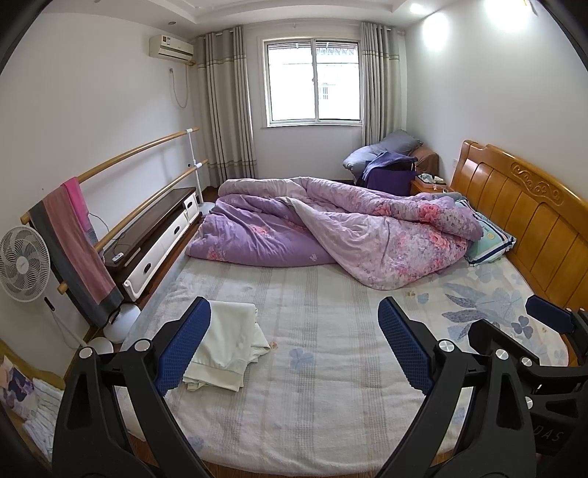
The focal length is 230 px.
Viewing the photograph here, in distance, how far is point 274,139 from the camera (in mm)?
3066

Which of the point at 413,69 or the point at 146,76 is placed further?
the point at 413,69

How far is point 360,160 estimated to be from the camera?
8.102 feet

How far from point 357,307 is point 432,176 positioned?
80.63 inches

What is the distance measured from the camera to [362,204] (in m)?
1.282

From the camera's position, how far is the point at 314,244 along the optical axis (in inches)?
43.20

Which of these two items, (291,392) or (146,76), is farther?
(146,76)

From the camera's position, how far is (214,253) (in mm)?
1103

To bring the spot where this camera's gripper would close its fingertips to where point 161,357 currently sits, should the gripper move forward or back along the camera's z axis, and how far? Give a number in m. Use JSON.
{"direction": "back", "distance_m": 0.056}

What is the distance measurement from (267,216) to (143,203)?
1118 mm

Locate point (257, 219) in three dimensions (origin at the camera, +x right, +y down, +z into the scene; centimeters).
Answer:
(-21.0, -9.8, 127.6)

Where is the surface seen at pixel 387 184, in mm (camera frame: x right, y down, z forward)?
(973, -541, 2166)

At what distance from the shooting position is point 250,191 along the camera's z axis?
1500mm

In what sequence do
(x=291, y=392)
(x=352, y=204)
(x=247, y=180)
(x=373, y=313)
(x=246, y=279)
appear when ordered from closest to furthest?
(x=291, y=392) < (x=373, y=313) < (x=246, y=279) < (x=352, y=204) < (x=247, y=180)

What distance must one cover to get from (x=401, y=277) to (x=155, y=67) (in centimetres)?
309.5

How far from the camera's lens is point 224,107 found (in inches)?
108.97

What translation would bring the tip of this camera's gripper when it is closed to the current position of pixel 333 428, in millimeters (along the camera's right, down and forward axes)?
(111, 505, 324)

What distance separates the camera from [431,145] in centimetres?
216.3

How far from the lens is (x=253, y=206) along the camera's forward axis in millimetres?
1393

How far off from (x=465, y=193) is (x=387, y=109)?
1.890 meters

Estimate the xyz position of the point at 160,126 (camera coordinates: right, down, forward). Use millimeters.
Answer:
(-1586, -1307, 2102)

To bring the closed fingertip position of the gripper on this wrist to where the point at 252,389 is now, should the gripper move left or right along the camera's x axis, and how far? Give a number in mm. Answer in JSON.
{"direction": "left", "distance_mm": 129}

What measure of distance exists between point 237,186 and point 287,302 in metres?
0.981

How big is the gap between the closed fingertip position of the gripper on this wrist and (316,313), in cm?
76.1

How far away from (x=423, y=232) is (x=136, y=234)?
6.762 feet

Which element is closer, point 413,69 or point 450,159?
point 450,159

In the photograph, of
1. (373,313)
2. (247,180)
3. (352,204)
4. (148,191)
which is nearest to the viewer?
(373,313)
